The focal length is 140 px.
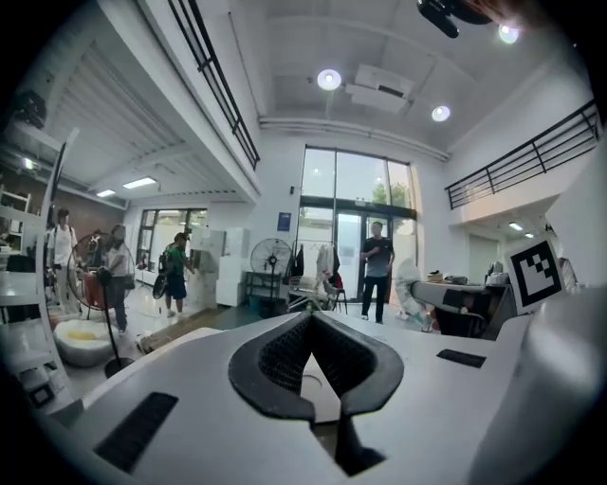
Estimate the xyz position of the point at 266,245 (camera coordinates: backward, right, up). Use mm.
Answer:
(-2630, -797, -76)

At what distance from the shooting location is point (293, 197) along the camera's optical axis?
11.701 ft

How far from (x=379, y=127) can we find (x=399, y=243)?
3.693 m

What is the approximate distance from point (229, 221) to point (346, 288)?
11.551ft

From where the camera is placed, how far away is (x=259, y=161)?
11.884 feet

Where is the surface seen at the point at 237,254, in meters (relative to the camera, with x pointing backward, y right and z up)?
(-2.969, -1.565, -0.278)

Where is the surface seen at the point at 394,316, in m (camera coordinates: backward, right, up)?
(-2.587, 1.821, -1.605)

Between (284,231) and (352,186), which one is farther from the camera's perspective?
(352,186)

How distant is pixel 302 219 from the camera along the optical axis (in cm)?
371.8

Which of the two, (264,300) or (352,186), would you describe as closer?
(264,300)

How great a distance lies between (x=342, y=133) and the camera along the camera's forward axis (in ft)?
11.865

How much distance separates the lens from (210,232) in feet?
9.535

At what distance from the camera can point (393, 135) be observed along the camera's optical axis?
334.4 cm

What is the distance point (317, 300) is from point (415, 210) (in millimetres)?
4038

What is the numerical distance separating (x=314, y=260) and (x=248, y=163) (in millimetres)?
2624

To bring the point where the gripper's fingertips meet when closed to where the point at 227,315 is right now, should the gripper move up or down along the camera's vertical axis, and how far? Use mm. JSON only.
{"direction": "down", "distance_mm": 1250}

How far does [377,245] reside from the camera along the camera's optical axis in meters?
2.376

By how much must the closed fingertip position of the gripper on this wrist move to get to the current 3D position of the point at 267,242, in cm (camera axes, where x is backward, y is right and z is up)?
(-253.2, -77.2, 3.1)

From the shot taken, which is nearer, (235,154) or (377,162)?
(235,154)

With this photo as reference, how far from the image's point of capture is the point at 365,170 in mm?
4040

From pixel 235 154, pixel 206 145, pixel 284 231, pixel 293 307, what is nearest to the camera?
pixel 206 145

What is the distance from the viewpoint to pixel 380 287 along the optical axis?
2333mm

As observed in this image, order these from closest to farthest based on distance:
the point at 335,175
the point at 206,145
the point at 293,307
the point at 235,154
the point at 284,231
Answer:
1. the point at 206,145
2. the point at 235,154
3. the point at 293,307
4. the point at 284,231
5. the point at 335,175

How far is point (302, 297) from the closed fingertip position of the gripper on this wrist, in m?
2.930

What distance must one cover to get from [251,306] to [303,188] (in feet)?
10.373

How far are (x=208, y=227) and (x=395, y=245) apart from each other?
16.423ft

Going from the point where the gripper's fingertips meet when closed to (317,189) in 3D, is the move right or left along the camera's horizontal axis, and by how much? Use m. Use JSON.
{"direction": "right", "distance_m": 0.235}
